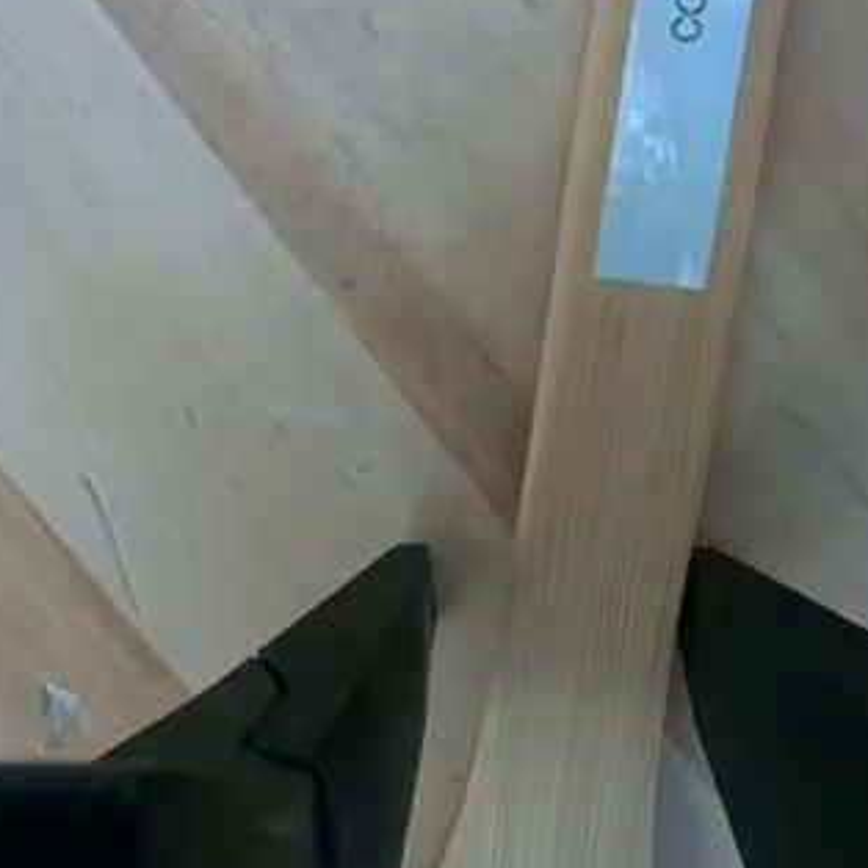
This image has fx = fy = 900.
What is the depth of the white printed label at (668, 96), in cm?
9.6
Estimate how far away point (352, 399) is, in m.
0.108
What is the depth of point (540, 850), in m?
0.106
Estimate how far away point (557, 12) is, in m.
0.100
